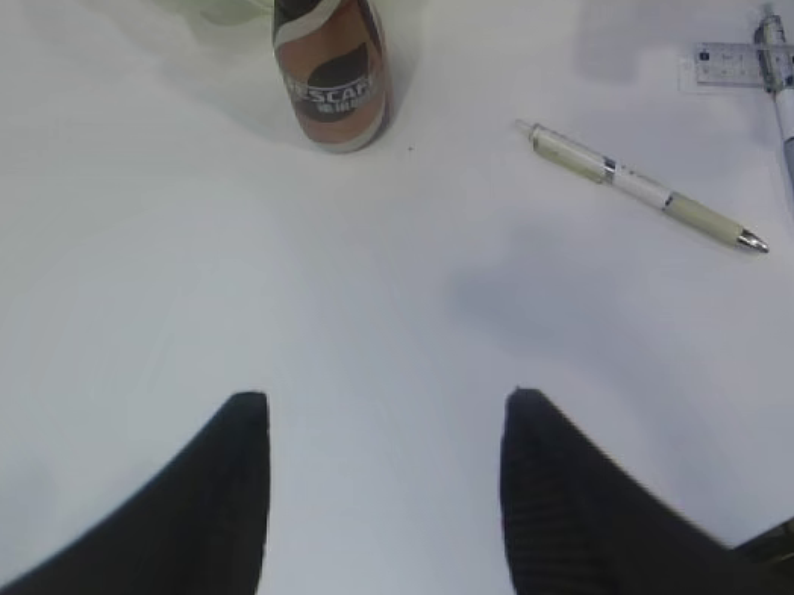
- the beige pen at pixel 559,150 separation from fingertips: 33 centimetres
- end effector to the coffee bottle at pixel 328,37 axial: 26 centimetres
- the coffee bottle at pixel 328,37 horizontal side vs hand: left
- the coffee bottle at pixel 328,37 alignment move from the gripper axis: 2 centimetres left and 4 centimetres up
